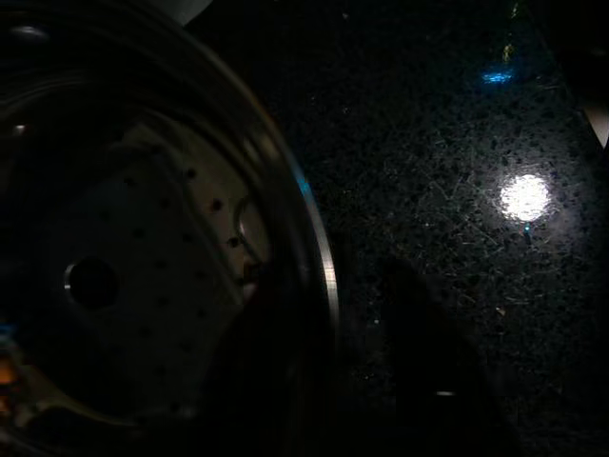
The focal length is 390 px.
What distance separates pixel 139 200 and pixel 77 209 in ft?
0.084

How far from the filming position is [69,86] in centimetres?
13.9

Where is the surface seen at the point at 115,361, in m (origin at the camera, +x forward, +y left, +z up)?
(0.152, 0.076, -0.055)

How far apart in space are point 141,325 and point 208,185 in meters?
0.061

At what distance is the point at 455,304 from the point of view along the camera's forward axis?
165 millimetres

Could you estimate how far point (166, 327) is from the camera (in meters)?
0.148

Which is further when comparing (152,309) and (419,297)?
(152,309)

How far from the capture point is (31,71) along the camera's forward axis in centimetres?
13.6

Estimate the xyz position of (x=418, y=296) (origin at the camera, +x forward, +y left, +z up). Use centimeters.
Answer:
(9.7, -2.8, -1.8)

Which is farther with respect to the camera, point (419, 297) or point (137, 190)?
point (137, 190)

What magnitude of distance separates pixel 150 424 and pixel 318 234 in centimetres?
10.6

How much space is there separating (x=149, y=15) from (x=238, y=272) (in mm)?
87

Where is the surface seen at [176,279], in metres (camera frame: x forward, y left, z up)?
(0.144, 0.048, -0.021)

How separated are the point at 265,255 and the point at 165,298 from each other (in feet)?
0.139

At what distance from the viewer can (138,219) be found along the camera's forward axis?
0.476ft

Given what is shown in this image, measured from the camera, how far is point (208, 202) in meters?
0.142

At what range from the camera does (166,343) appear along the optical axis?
148 mm

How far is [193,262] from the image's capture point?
0.143 m

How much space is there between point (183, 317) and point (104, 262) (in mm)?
38

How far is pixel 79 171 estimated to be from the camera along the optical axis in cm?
14.8
